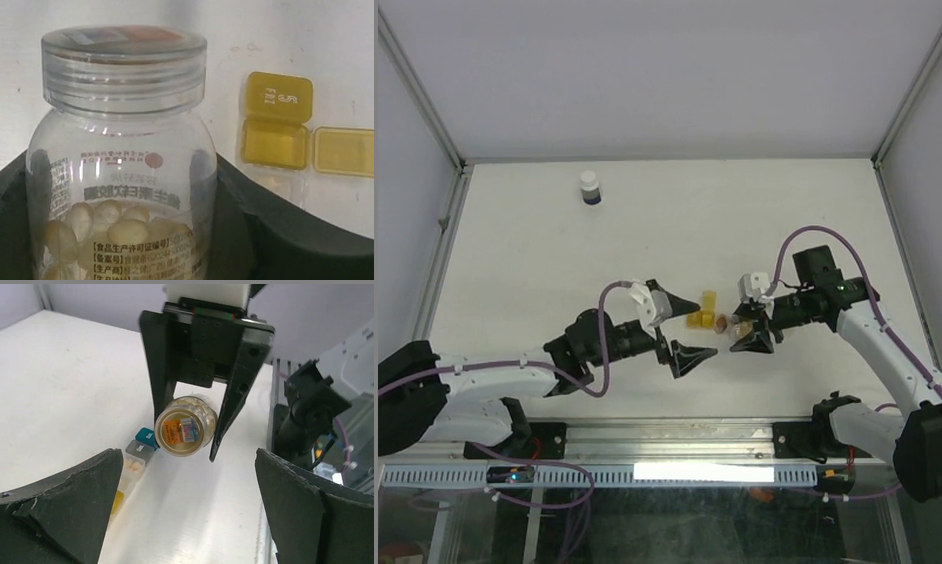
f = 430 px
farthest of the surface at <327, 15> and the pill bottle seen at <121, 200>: the surface at <327, 15>
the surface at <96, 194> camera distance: 9.3 cm
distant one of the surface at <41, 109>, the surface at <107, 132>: the surface at <41, 109>
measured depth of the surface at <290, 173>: 28.7 cm
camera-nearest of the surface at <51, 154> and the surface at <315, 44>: the surface at <51, 154>
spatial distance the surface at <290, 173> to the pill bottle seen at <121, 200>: 20.9 cm
